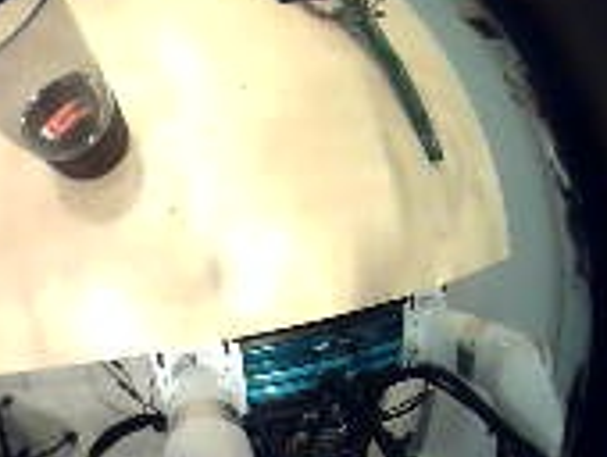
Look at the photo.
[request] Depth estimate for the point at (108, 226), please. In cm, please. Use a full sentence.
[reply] The distance between the lens and the point at (108, 226) is 29.3 cm.
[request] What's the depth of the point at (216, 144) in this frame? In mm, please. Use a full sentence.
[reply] Along the camera's viewing axis, the point at (216, 144) is 371 mm out.
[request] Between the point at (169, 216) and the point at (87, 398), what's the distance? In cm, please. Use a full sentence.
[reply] The distance from the point at (169, 216) to the point at (87, 398) is 108.6 cm.
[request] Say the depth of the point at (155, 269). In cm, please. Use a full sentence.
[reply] From where the picture was taken, the point at (155, 269) is about 31.4 cm away.
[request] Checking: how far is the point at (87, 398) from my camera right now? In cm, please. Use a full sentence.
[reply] In camera coordinates, the point at (87, 398) has a depth of 73.1 cm.
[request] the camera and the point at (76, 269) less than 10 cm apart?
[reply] no
